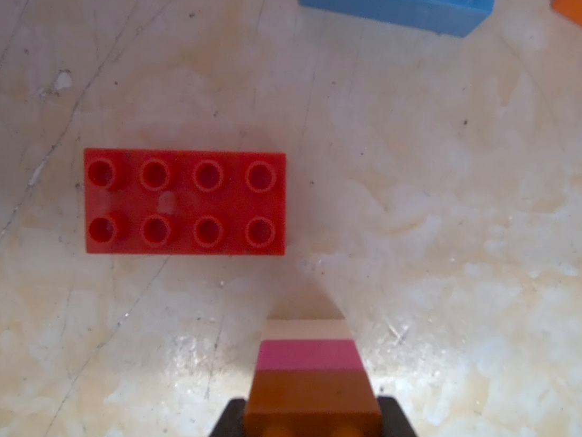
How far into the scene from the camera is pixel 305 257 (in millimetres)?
137

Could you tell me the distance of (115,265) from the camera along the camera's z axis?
137 mm

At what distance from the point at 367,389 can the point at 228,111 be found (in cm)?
9.8

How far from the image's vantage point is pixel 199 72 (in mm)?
132

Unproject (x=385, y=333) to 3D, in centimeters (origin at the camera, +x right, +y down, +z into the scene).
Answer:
(3.7, 4.2, 13.9)

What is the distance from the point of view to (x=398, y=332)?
13.9 centimetres

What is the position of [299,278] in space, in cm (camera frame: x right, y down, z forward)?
(0.4, 2.1, 13.8)

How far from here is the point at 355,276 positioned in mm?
137

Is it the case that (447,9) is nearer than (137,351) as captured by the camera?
Yes

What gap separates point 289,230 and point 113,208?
6.0cm

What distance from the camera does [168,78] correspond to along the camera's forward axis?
133mm

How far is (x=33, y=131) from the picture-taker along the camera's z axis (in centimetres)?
13.4

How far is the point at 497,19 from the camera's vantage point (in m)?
0.130

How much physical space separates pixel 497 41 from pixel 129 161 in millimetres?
137

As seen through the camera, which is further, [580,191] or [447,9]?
[580,191]

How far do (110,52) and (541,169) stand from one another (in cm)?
16.7

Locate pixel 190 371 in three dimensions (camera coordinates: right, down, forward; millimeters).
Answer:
(-38, 55, 140)

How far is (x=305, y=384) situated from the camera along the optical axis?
8.9 centimetres

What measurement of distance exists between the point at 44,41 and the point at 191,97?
0.054 metres

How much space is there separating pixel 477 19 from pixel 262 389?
126 mm
